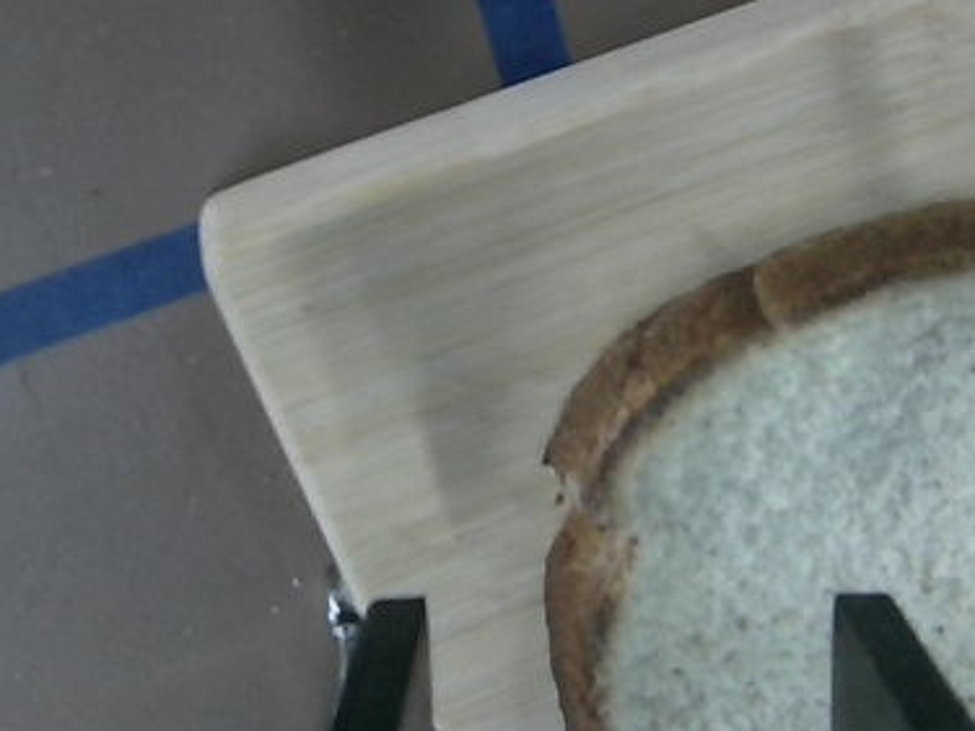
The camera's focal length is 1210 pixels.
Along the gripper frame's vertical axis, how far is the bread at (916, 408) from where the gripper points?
up by 3.1 cm
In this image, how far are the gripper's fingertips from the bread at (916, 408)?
~5.3 cm
